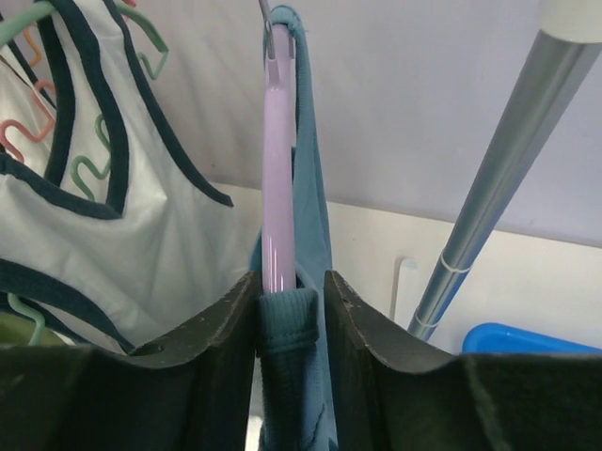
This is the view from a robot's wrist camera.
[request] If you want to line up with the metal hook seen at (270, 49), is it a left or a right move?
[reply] Left
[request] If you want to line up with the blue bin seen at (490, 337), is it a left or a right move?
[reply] Right
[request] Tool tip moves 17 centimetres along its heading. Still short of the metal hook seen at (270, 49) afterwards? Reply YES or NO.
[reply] NO
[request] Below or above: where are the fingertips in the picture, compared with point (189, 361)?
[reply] Above
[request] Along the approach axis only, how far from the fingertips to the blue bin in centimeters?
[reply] 10.7 centimetres
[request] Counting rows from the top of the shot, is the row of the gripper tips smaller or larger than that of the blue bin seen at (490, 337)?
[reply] Smaller
